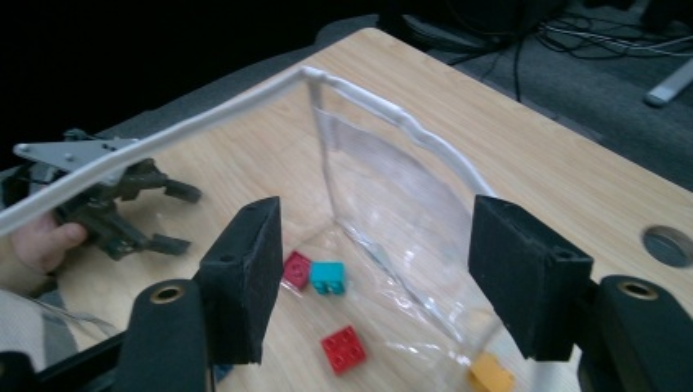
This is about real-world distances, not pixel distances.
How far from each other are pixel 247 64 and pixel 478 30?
1.048m

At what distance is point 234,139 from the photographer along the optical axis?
505mm

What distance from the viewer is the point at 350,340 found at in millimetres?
310

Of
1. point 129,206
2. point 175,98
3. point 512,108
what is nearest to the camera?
point 129,206

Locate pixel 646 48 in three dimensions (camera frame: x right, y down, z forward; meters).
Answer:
(1.338, -0.659, 1.571)

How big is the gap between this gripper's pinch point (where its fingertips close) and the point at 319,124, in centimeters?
16.4

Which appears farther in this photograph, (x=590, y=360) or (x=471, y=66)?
(x=471, y=66)

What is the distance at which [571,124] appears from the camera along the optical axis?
4.422 ft

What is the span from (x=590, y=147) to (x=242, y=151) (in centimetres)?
45.4

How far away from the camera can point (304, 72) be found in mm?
229

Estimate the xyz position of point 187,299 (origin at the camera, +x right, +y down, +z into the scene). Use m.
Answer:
(-0.028, 0.018, 0.062)

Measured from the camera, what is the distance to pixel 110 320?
14.13 inches

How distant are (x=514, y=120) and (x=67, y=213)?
1.743 ft

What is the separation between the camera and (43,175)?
32.5 cm

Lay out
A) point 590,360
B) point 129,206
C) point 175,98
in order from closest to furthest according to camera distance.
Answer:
point 590,360
point 129,206
point 175,98

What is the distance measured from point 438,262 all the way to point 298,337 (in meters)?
0.160

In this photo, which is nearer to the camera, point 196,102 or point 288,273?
point 288,273

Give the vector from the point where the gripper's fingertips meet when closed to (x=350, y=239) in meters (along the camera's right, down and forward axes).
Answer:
(-0.004, 0.041, 0.282)

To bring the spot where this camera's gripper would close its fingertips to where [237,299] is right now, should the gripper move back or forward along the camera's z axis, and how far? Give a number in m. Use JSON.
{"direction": "back", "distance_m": 0.044}

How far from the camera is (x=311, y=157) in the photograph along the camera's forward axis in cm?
47.2

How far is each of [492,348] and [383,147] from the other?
21.1cm

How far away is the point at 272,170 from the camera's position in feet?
1.523

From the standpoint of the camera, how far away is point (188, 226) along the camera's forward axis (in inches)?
16.66

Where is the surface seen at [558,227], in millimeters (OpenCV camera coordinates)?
(230, 34, 383)

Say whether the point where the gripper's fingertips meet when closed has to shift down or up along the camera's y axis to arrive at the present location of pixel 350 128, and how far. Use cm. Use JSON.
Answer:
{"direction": "up", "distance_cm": 5.6}

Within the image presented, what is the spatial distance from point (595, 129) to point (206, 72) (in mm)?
1494

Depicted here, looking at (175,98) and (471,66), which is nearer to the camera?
(175,98)
